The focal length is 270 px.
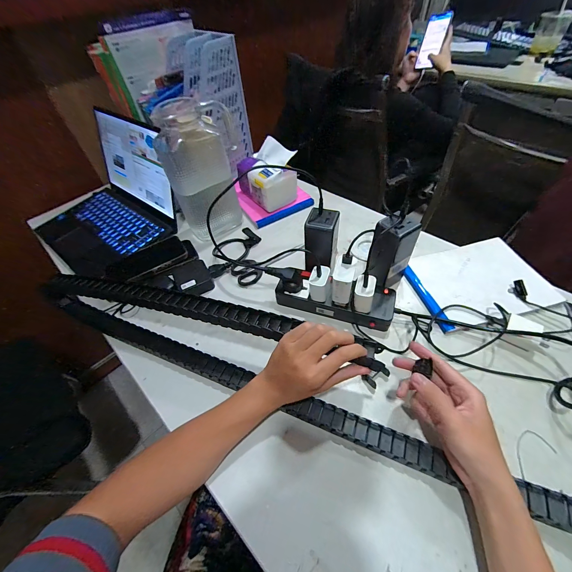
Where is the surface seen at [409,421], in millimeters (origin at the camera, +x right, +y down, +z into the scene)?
(165, 181, 361)

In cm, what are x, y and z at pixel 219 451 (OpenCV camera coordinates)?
(-7.9, 19.5, 31.9)

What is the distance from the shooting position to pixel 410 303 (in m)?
0.488

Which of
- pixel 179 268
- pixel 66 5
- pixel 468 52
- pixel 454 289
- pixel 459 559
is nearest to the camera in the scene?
pixel 459 559

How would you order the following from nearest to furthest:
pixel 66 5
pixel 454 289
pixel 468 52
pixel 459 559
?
1. pixel 459 559
2. pixel 454 289
3. pixel 66 5
4. pixel 468 52

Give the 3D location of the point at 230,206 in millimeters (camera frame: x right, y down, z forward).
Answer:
(-129, -182, 624)

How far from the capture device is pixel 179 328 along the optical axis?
0.486m

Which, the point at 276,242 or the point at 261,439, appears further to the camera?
the point at 276,242

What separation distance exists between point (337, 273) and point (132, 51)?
748 mm

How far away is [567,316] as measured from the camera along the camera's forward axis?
429 mm

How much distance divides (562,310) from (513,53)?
5.229ft

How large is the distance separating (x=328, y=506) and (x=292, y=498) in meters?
0.042

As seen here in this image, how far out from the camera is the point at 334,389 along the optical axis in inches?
15.44

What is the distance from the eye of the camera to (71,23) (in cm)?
67.5

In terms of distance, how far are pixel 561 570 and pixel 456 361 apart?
8.58 inches

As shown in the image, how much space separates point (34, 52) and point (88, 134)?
0.632ft

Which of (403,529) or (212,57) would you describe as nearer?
(403,529)

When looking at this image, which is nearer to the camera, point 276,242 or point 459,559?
point 459,559

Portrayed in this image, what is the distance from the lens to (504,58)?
1.308 metres

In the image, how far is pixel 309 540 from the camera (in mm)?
296

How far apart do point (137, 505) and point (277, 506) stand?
0.503 feet

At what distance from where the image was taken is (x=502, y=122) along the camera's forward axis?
62.5 centimetres

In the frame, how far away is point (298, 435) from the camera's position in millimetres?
362
